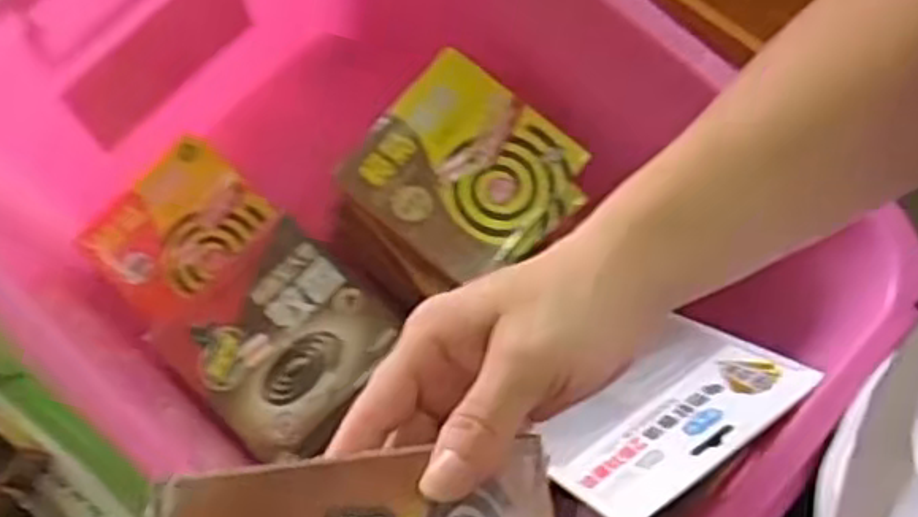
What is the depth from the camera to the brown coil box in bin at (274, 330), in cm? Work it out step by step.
Edge pixels: (212, 416), (356, 281)
Actual size parallel to the image plane ≈ 14.4 cm
Size in the image = sqrt((356 - 212)^2 + (416 - 281)^2) = 197 px
Focal length ≈ 1000 px
Distance from the camera = focal length * actual size / size in the image = 1000 * 14.4 / 197 = 73.1 cm
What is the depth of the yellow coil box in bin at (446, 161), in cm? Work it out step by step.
Edge pixels: (527, 103), (378, 286)
Actual size parallel to the image plane ≈ 16.7 cm
Size in the image = sqrt((527 - 378)^2 + (286 - 103)^2) = 236 px
Distance from the camera = focal length * actual size / size in the image = 1000 * 16.7 / 236 = 70.8 cm
